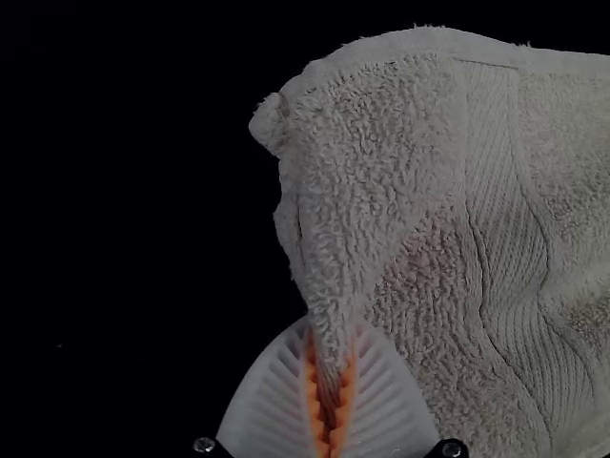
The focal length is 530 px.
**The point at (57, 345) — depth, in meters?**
The point at (57, 345) sits 0.192 m from the camera.

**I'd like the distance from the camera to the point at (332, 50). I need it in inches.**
Seen from the camera, the point at (332, 50) lies at a depth of 10.0 in.

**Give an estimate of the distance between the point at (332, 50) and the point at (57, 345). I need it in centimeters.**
Between the point at (332, 50) and the point at (57, 345), the distance is 19.5 cm.

